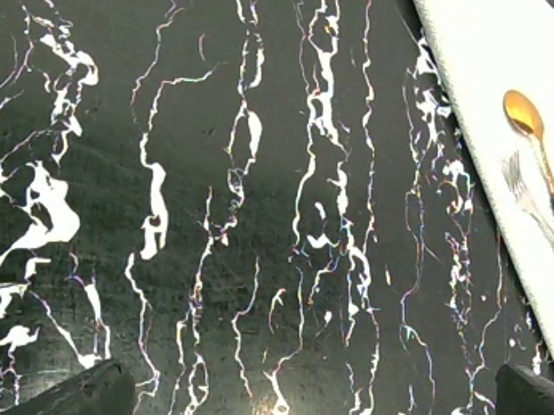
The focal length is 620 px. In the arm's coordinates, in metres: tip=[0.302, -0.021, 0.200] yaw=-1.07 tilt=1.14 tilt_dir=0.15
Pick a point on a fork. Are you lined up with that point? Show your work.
Fork: at (511, 167)
Where the gripper would land if lowered straight down: (83, 379)
Offset right in the picture ≈ 0.335 m
Offset up in the picture ≈ 0.183 m
Picture right, in the arm's axes = (cos(yaw), sin(yaw)) = (cos(-1.07), sin(-1.07)) = (0.480, -0.877)
Picture up, in the arm's axes = (-sin(yaw), cos(yaw)) = (0.877, 0.480)
Move = offset right × picture right + offset up × picture up = 0.335 × (0.480, -0.877) + 0.183 × (0.877, 0.480) = (0.321, -0.206) m
Goal = tip + move = (0.302, -0.021) + (0.321, -0.206) = (0.623, -0.227) m
Distance to move = √(0.321² + (-0.206)²) = 0.381 m
Lined up (within 0.02 m)? 0.381 ≥ 0.02, so no
